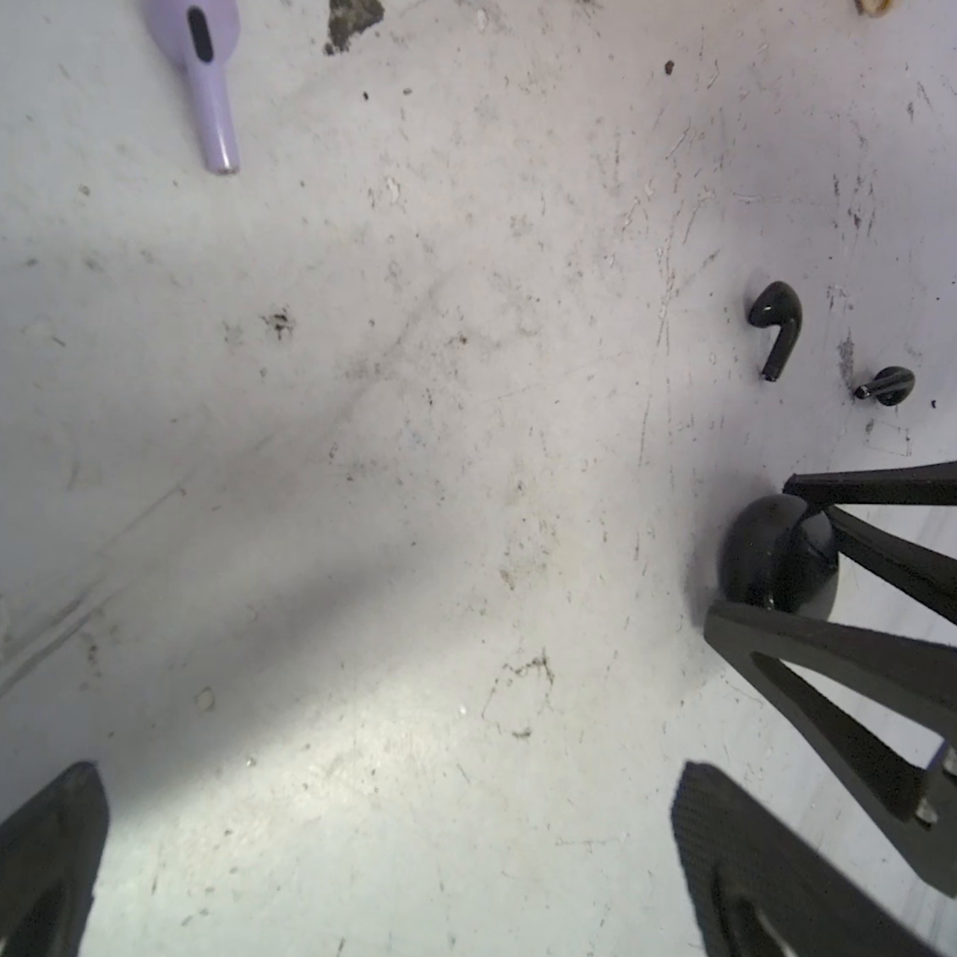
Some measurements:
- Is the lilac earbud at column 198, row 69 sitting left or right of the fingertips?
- Left
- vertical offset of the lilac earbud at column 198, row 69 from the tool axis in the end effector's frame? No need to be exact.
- 4 in up
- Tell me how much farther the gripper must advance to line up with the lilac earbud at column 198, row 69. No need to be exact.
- 2 in
